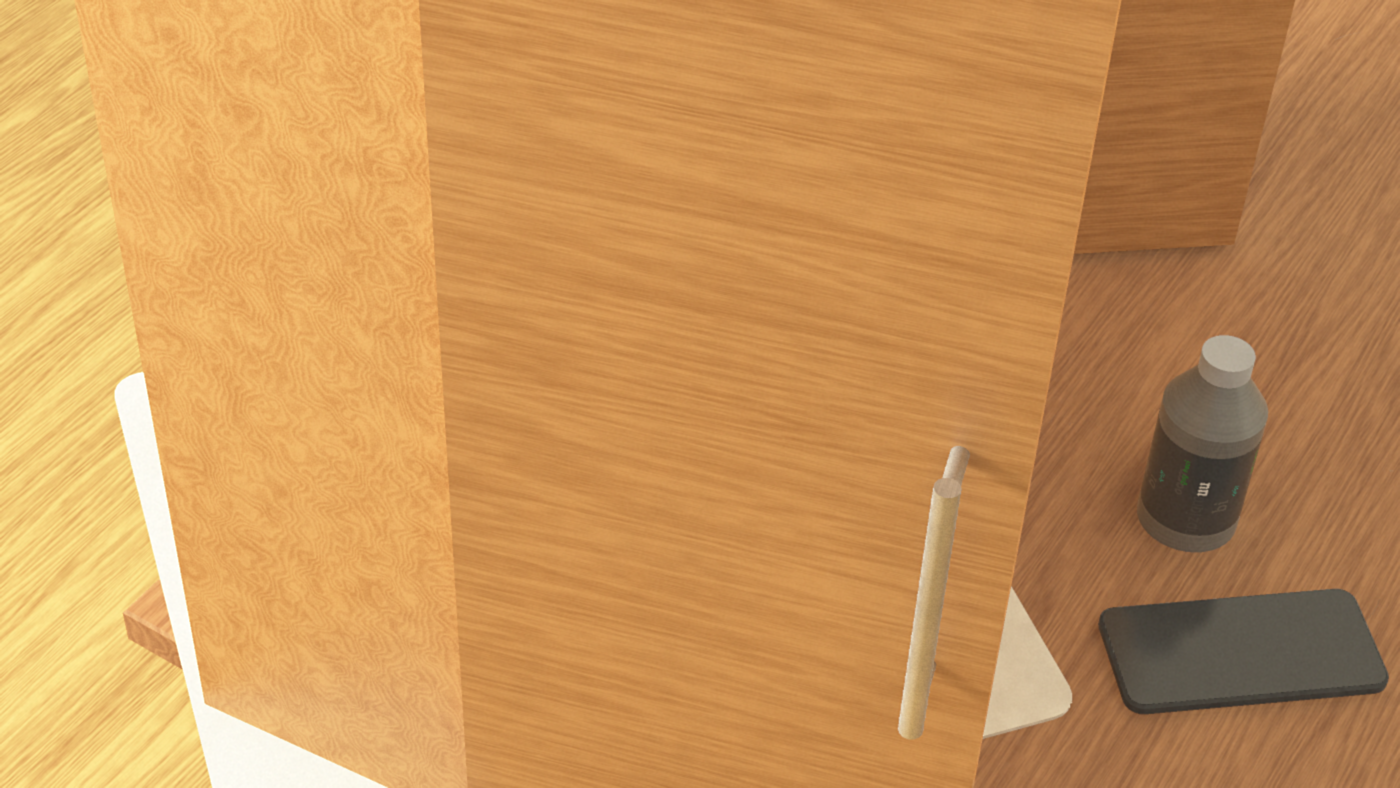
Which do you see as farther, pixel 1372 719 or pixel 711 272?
pixel 1372 719

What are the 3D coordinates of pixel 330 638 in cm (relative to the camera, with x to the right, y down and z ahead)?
(-18.7, 12.4, 120.2)

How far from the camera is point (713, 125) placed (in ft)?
2.864

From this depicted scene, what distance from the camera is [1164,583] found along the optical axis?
139.6cm

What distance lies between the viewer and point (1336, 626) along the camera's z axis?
1.365 meters

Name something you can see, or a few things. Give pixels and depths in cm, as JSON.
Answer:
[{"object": "phone", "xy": [1241, 651], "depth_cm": 135.0}]

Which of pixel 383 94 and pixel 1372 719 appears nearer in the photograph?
pixel 383 94

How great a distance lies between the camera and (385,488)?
43.15 inches

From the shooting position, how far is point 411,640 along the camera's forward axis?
1.167 meters

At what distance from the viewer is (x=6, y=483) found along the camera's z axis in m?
2.558

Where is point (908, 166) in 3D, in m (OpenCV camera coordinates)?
(0.076, -0.083, 0.860)

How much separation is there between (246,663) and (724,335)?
434 millimetres

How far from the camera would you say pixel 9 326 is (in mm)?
2734

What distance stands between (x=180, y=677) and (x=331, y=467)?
1.342 metres

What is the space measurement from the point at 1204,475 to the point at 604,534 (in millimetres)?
463

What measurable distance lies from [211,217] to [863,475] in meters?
0.305

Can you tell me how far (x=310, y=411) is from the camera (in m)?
1.085

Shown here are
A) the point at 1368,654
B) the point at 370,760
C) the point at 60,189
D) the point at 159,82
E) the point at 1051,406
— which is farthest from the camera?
the point at 60,189
